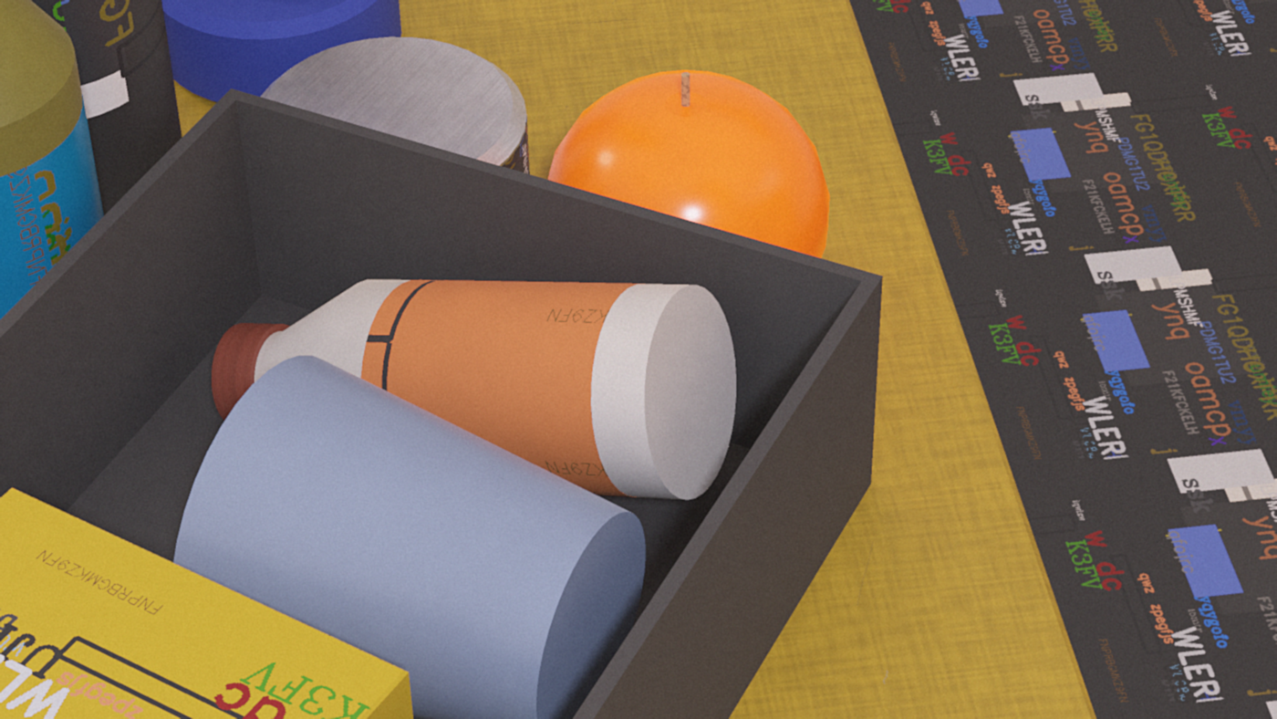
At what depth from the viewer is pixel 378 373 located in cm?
74.7

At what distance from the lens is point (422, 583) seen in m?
0.667

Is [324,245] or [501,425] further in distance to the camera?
[324,245]

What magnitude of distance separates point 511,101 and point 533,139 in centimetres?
4.5

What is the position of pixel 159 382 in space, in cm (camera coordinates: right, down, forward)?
(-13.7, 0.7, 80.9)

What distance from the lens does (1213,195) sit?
2.416 meters

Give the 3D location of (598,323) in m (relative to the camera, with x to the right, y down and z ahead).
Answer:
(-0.010, -0.009, 0.725)

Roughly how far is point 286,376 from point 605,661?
10.6cm

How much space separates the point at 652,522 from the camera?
77.6 centimetres

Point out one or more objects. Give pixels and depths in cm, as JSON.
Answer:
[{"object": "bottle", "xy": [532, 370], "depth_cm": 72.7}]

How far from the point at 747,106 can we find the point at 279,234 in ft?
0.471

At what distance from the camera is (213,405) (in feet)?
2.671

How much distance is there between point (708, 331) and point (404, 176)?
0.106 m

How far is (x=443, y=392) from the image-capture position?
0.738 metres

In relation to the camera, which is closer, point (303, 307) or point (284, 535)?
point (284, 535)

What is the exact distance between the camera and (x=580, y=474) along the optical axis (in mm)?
732

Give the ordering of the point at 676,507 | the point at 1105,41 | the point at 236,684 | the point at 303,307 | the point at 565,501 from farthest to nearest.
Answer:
the point at 1105,41, the point at 303,307, the point at 676,507, the point at 565,501, the point at 236,684

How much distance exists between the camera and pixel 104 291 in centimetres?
76.8
